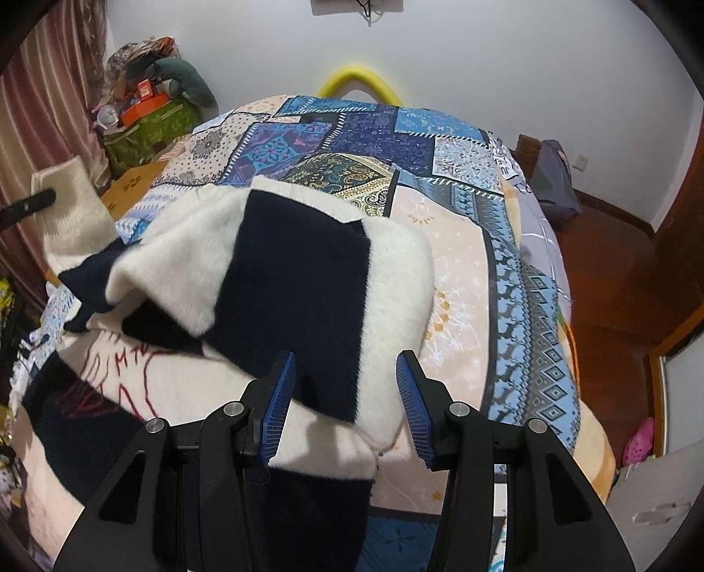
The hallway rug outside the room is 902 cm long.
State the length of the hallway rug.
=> The hallway rug is 902 cm long.
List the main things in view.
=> Bed, patchwork cover, black and cream garment, gripper fingers, curtain, yellow curved object, grey bag, pink object, wooden floor.
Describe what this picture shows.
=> A black gripper with blue-lined fingers reaches over a bed with a patchwork cover, where a black and cream knitted garment is spread out in a bedroom.
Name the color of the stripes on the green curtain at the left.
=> The curtain is reddish-pink, not green.
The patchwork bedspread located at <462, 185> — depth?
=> 14.7 inches.
